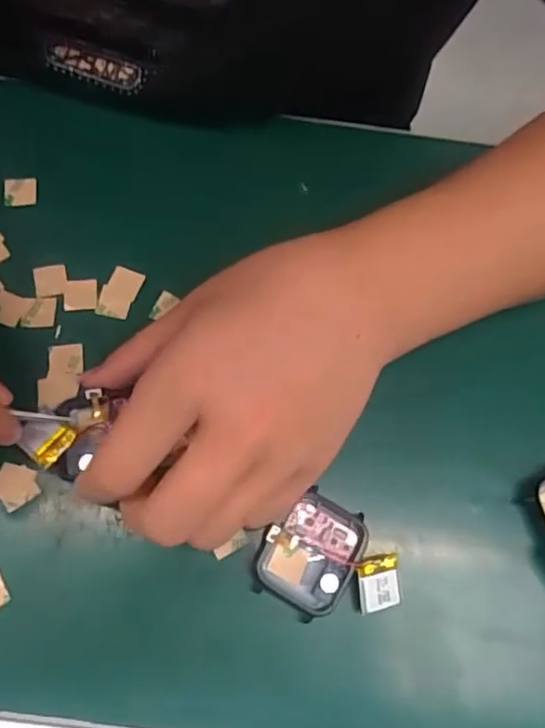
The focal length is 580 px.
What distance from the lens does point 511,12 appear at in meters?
0.400

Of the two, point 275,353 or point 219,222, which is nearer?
point 275,353

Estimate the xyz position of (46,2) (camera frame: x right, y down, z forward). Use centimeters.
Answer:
(-10.8, -17.2, 27.7)

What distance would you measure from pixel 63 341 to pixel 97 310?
21 mm

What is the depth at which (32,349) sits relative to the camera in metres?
0.269

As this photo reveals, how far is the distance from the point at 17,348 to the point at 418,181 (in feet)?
0.706

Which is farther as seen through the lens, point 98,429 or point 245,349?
point 98,429

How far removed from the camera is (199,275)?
13.47 inches

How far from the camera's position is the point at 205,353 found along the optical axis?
0.198 metres

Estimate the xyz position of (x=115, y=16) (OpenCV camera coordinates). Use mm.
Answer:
(-75, -166, 278)

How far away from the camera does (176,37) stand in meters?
0.281

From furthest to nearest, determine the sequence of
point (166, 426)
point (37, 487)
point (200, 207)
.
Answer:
point (200, 207)
point (37, 487)
point (166, 426)

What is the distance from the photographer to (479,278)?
0.249 meters

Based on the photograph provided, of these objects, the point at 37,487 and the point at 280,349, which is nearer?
the point at 280,349

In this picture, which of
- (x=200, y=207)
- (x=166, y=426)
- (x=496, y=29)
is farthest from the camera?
(x=496, y=29)

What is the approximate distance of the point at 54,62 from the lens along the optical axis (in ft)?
0.986

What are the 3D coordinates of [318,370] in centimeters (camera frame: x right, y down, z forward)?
(1.7, 0.2, 21.0)

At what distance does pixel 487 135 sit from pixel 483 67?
0.047 metres

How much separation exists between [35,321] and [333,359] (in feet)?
0.485

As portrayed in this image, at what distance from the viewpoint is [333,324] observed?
21.3cm

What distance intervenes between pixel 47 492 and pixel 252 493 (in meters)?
0.102

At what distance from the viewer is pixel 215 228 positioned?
339 mm

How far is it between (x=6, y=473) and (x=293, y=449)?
0.130 metres
